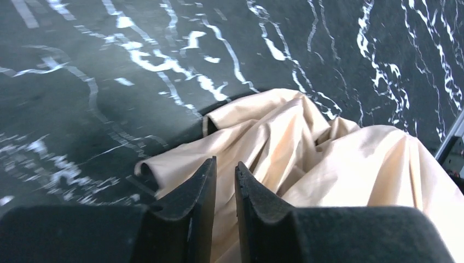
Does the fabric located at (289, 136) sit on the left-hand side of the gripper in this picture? no
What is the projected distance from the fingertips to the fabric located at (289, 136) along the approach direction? Roughly 3.2 cm ahead of the tips.
